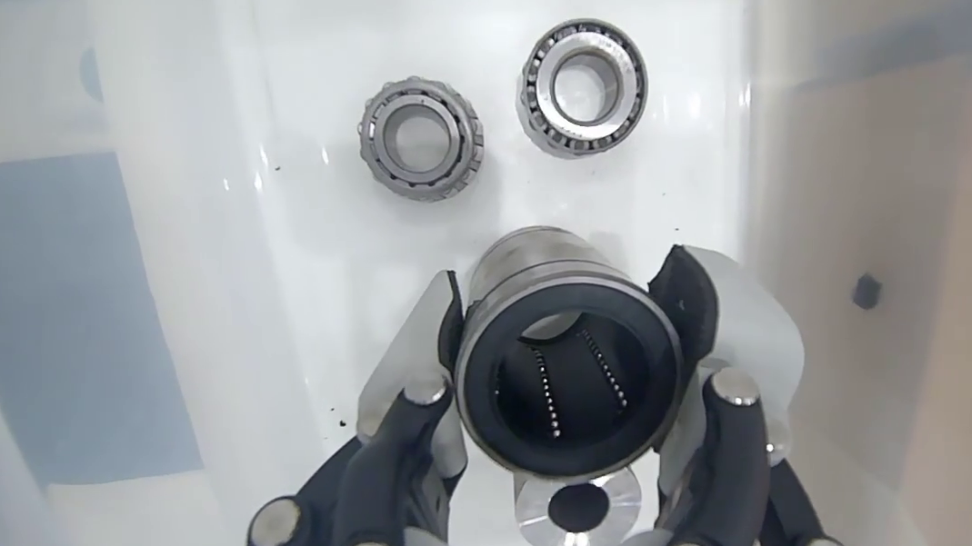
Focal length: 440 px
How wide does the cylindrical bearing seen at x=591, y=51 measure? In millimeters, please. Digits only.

38

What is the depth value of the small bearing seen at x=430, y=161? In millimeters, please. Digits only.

140

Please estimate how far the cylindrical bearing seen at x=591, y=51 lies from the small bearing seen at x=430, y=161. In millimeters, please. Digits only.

60

